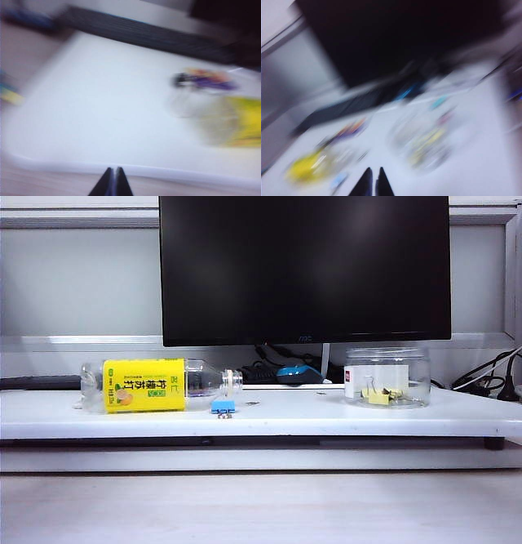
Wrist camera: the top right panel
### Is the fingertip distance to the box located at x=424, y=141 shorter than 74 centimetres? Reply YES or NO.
YES

